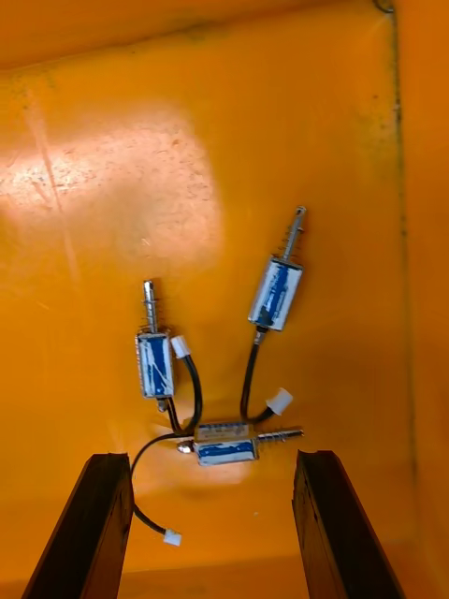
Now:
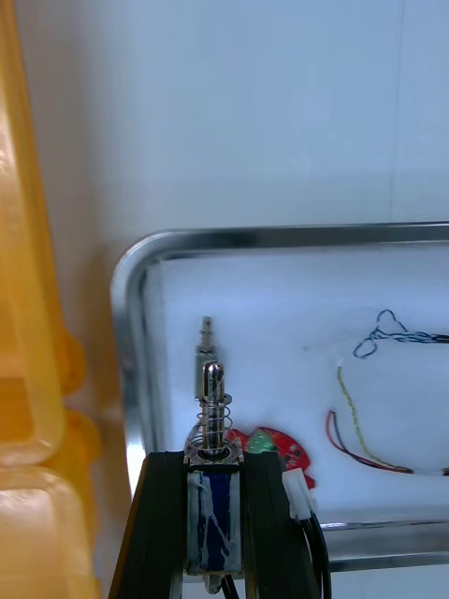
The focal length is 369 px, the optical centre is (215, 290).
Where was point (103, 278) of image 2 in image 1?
out of view
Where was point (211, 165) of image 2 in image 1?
out of view
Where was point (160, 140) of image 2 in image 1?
out of view
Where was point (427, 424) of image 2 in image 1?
out of view
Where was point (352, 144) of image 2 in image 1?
out of view
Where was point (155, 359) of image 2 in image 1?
out of view
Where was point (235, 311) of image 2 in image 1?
out of view
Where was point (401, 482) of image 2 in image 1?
out of view
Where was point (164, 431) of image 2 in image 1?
out of view
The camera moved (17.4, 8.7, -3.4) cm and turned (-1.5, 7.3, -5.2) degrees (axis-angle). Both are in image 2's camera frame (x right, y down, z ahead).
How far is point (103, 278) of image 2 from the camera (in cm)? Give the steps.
Same point in image 1: out of view, so can't triangulate
Estimated depth ≈ 23.8 cm
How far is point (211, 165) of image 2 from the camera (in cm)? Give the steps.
Same point in image 1: out of view, so can't triangulate
Estimated depth ≈ 22.5 cm
